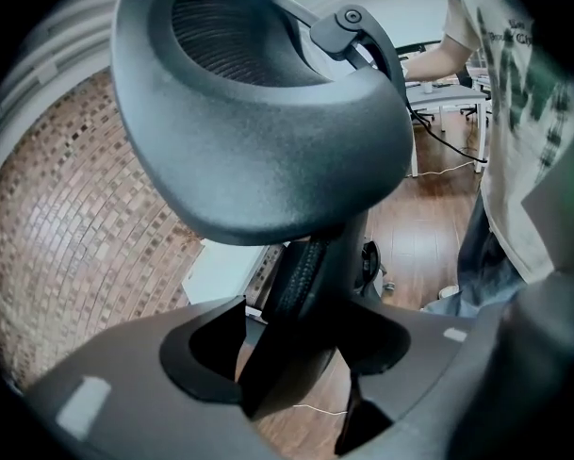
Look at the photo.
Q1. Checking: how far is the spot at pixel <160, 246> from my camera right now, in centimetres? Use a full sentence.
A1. The camera's distance to the spot at pixel <160, 246> comes out to 73.5 cm.

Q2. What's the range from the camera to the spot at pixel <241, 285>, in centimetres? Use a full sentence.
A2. The camera depth at the spot at pixel <241, 285> is 52.3 cm.

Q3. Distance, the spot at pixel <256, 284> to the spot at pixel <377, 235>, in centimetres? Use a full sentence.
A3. The Euclidean distance from the spot at pixel <256, 284> to the spot at pixel <377, 235> measures 117.9 cm.

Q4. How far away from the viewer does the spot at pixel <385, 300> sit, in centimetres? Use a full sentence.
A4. Looking through the camera, the spot at pixel <385, 300> is about 77.9 cm away.

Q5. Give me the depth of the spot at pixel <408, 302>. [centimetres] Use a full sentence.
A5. The spot at pixel <408, 302> lies at roughly 68.6 cm from the camera.

